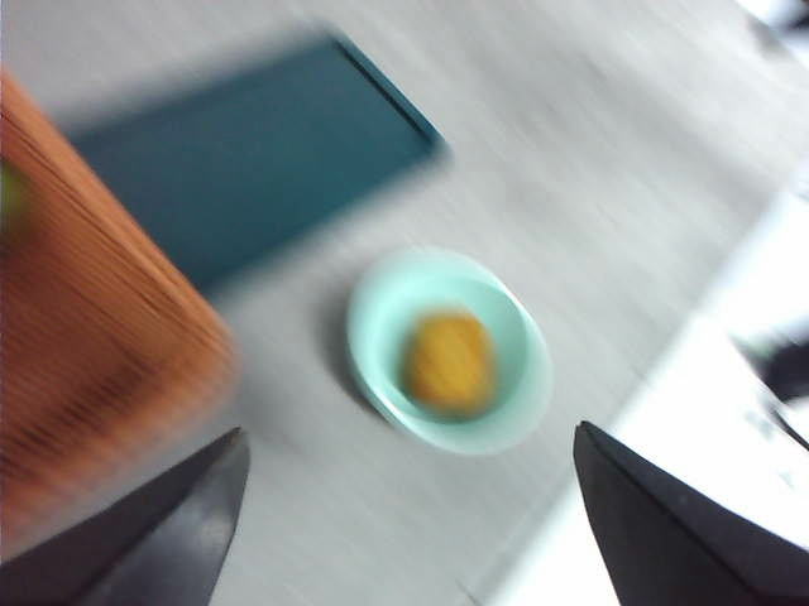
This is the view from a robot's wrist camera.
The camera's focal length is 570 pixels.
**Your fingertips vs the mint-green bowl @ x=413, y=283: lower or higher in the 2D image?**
The fingertips are lower in the 2D image.

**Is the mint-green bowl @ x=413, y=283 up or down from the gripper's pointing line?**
You'd move down.

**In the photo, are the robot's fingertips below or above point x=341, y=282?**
The robot's fingertips appear below point x=341, y=282 in the photo.

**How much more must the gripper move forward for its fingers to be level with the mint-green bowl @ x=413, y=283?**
Roughly 11.0 inches ahead of the tips.

